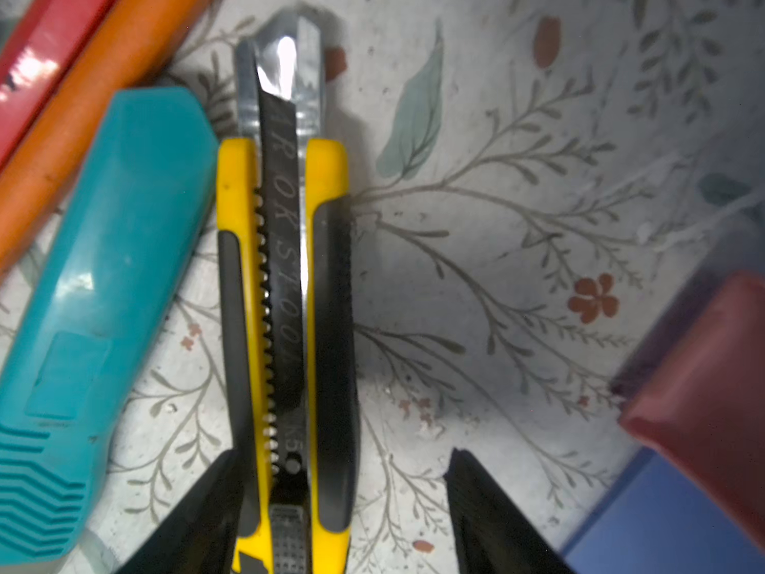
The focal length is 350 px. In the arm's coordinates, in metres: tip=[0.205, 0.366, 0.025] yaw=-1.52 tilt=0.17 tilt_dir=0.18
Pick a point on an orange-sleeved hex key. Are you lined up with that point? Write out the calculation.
Orange-sleeved hex key: pixel (162, 1)
Where the gripper would land: (346, 428)
Error right in the image: about -0.036 m
Error up in the image: about 0.104 m
Image right, in the arm's axes = (cos(yaw), sin(yaw)) = (cos(-1.52), sin(-1.52)) = (0.051, -0.999)
Image up, in the arm's axes = (-sin(yaw), cos(yaw)) = (0.999, 0.051)
Move = error right * image right + error up * image up = -0.036 * (0.051, -0.999) + 0.104 * (0.999, 0.051) = (0.102, 0.041) m
New position = tip + move = (0.205, 0.366) + (0.102, 0.041) = (0.307, 0.407) m
Distance to move = sqrt(0.102^2 + 0.041^2) = 0.110 m
Lined up (within 0.02 m)? 0.110 >= 0.02, so no
